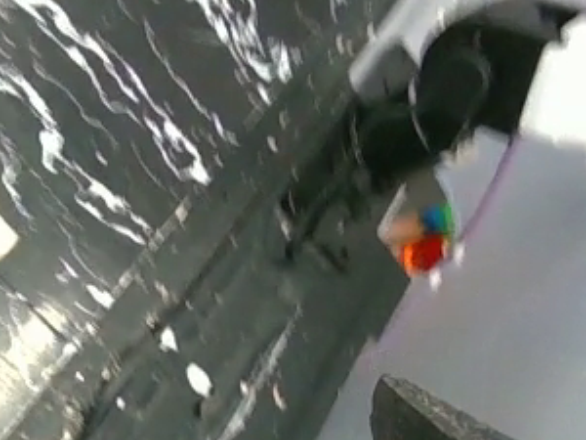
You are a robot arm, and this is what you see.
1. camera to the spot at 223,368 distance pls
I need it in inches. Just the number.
17.0
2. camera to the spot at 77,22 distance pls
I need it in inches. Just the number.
16.8
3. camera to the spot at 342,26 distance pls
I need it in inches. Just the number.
23.3
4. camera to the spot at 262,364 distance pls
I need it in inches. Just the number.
17.7
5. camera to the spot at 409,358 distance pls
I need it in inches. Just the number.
21.2
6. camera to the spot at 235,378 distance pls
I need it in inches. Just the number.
17.1
